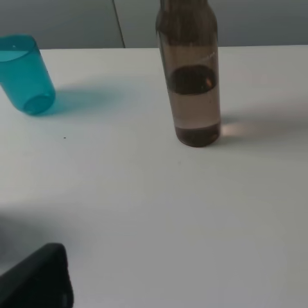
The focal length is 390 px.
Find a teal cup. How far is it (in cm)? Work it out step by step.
Location: (25, 74)
Edges: (7, 36), (38, 113)
Span in the image = √((38 − 7)² + (113 − 36)²) = 83 px
True span ≈ 11.4 cm
Depth = focal length × true span / span in the image = 390 × 11.4 / 83 = 53.6 cm
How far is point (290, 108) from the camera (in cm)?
55.4
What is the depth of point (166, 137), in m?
0.53
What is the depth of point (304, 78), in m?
0.59
